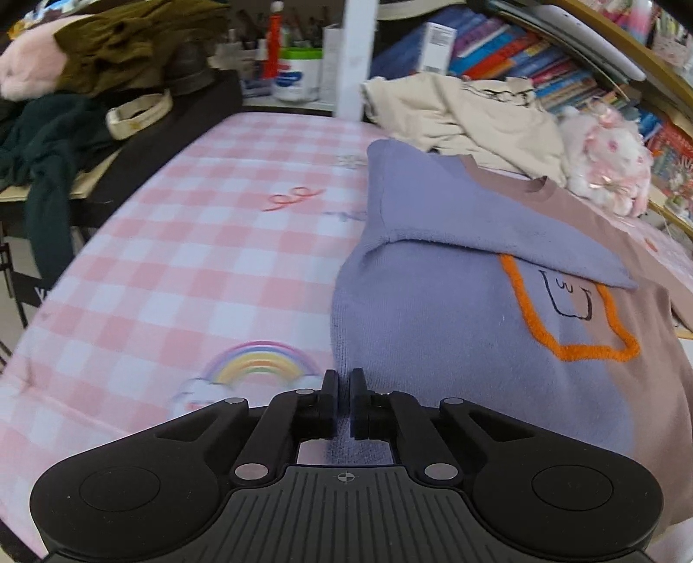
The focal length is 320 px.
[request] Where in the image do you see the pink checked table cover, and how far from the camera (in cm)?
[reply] (173, 260), 22 cm
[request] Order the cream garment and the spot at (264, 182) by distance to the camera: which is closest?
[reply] The spot at (264, 182).
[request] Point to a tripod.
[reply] No tripod in view, so I can't say.
